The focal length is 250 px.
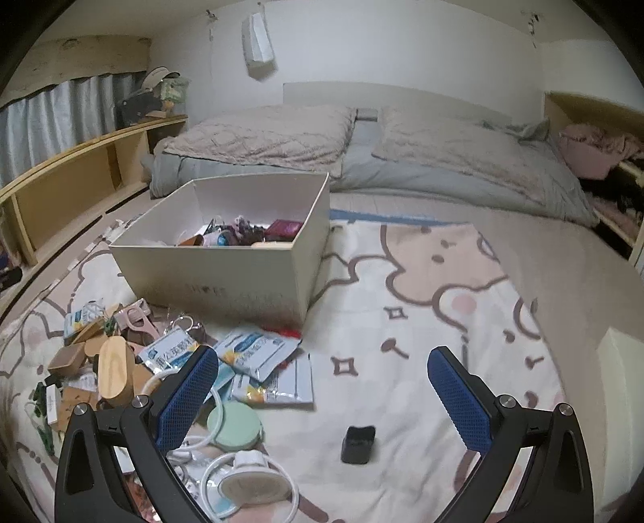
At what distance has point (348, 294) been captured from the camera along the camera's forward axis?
34.6 centimetres

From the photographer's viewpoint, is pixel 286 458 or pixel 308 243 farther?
pixel 308 243

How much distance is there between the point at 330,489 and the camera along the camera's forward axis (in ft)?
0.484

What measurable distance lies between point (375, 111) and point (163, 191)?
36.74 inches

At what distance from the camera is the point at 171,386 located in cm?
7.3

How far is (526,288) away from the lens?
0.347 metres

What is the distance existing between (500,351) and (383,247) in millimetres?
275

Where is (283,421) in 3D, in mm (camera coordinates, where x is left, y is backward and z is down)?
(37, -200, 134)

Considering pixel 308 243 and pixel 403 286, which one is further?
pixel 403 286

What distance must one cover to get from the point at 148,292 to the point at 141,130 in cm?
94.3

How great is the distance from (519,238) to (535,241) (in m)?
0.064

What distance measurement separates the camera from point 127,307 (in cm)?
24.0

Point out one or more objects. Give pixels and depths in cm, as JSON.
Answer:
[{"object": "round holder", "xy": [250, 483], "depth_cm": 13.3}, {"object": "green round disc", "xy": [236, 426], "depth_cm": 18.0}]

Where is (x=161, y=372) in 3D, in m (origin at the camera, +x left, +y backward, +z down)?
(0.155, -0.188, 0.091)

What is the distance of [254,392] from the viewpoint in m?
0.212

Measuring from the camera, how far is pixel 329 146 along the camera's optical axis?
0.741 meters

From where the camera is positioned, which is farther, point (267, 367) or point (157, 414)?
point (267, 367)

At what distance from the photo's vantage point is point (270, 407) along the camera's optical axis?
8.28 inches
